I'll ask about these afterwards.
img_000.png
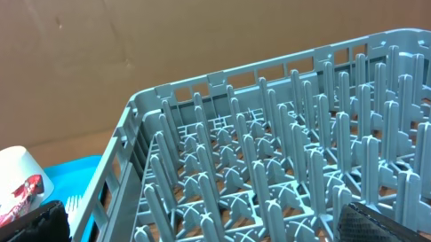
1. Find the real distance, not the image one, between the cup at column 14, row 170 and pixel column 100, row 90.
9.7 in
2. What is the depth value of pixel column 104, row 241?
10.8 in
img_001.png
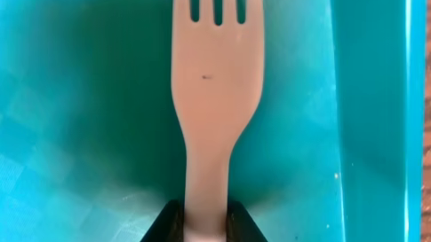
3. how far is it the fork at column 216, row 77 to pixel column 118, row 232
2.5 in
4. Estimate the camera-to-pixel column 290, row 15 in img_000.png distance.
22.0 in
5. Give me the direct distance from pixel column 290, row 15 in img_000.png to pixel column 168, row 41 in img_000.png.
9.7 in
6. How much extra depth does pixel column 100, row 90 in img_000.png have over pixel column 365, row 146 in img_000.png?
13.3 in
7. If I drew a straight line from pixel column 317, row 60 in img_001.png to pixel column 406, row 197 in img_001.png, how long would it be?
1.8 in
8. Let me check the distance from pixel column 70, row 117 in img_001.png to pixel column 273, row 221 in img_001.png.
3.0 in
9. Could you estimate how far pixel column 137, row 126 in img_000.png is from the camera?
17.8 in
